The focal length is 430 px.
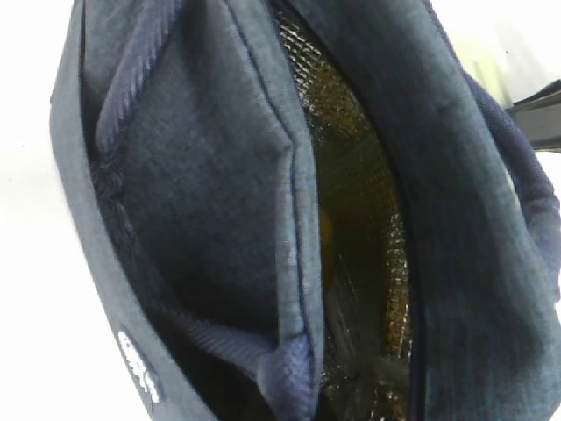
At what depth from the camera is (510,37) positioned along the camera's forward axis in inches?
16.56

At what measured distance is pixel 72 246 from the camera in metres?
0.284

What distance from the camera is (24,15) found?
0.305m

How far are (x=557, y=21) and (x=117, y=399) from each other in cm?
52.1

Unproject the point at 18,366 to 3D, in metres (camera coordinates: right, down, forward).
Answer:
(-0.159, 0.103, 0.264)

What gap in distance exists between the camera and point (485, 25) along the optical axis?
1.363 feet

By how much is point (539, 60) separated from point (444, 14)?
0.108 meters

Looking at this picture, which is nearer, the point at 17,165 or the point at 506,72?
the point at 17,165

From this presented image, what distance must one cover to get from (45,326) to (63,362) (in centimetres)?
2.5

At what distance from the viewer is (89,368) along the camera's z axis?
0.274 meters

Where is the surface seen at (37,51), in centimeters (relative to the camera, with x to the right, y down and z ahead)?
(-16.9, -10.1, 30.2)

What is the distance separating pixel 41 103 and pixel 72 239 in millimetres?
96

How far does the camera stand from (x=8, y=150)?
0.285 metres

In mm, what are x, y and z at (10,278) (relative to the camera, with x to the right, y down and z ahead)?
(-169, 51, 272)

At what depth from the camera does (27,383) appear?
0.864 feet

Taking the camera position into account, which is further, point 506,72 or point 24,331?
point 506,72

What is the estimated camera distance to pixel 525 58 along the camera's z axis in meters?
0.421

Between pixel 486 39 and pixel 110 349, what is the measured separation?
41.4cm

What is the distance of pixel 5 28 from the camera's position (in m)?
0.299
